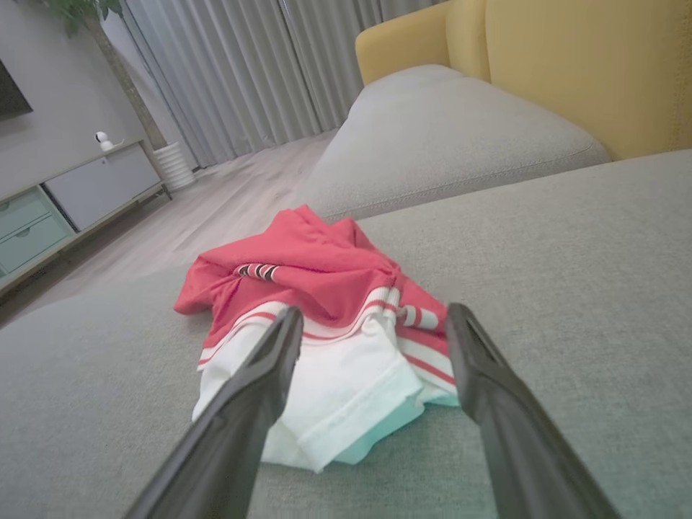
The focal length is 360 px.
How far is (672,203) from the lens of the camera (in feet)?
0.84

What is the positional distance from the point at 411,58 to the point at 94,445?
9.048 feet

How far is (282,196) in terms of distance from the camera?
6.868 feet

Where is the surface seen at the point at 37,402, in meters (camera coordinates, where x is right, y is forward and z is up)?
(-0.257, 0.296, -0.119)

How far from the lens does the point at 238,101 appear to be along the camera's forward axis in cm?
366.7

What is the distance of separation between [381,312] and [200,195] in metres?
2.90

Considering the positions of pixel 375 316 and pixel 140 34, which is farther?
pixel 140 34

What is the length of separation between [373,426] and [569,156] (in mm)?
545

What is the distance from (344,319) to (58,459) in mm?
215

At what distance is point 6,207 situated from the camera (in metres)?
1.86

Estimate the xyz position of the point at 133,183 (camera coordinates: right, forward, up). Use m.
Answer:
(-1.530, 2.703, 0.545)

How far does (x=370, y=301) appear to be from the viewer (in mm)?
184

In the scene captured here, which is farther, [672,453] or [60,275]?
[60,275]

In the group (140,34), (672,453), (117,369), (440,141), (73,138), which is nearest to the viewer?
(672,453)

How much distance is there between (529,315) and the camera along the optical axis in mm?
200

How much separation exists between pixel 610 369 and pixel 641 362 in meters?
0.01

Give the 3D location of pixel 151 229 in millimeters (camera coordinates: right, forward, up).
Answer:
(-1249, 2389, 188)

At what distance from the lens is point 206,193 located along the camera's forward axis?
9.310 feet

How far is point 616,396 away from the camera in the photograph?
0.481 ft

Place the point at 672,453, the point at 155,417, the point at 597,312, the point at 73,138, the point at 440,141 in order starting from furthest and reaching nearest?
the point at 73,138 > the point at 440,141 > the point at 155,417 > the point at 597,312 > the point at 672,453

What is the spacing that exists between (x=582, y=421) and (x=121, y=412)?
280 mm

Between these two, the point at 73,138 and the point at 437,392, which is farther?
the point at 73,138

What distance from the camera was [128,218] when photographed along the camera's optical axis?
9.549ft
